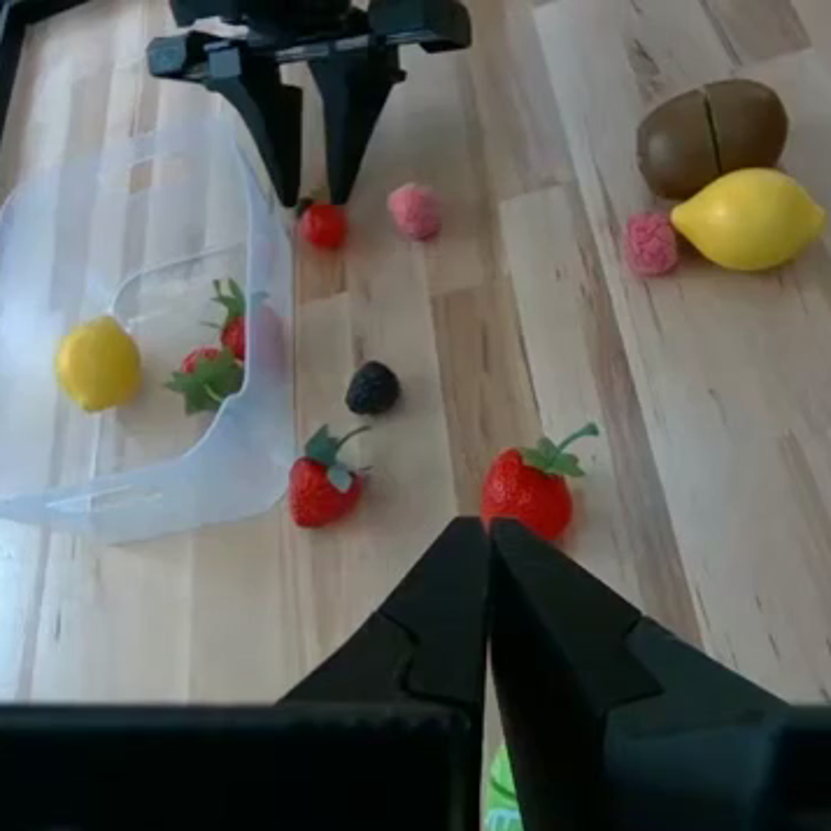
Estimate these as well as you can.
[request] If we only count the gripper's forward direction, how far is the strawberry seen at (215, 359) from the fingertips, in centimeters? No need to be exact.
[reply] 29
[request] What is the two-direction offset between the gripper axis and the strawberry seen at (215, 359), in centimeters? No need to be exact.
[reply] 13 to the left and 5 down
